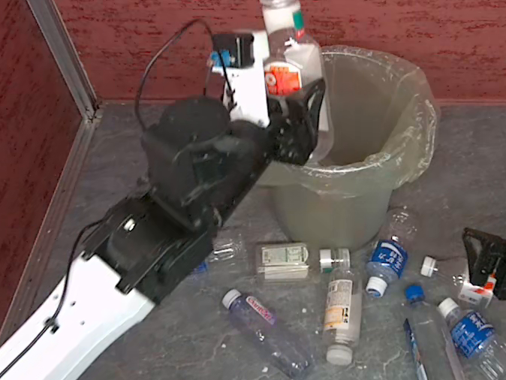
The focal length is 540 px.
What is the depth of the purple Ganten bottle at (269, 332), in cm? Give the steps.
Actual span ≈ 19.5 cm
Edges: (227, 290), (311, 375)
Apparent span = √((311 - 227)² + (375 - 290)²) = 120 px
Depth = focal length × actual span / apparent span = 540 × 19.5 / 120 = 87.8 cm
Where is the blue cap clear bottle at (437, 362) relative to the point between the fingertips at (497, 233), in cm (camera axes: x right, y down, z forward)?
-5.0, 22.6, 14.4
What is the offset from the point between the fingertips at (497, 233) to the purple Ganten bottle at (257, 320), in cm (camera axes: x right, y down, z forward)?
-33.7, 16.1, 15.0
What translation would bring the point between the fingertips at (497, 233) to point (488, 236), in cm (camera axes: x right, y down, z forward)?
-3.8, -0.9, -8.5
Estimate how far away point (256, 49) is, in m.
0.514
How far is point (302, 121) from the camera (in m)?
0.548
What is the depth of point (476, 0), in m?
1.053
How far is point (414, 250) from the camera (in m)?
0.998
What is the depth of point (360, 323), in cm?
88.9
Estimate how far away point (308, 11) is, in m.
1.071
